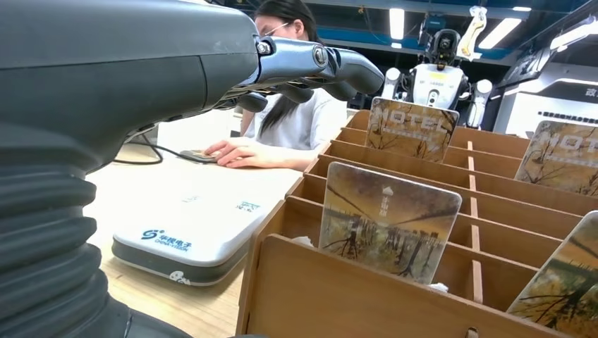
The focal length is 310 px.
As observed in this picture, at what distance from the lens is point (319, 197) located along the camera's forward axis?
0.196 meters

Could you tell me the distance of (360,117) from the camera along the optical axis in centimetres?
27.3

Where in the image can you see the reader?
[190,236]
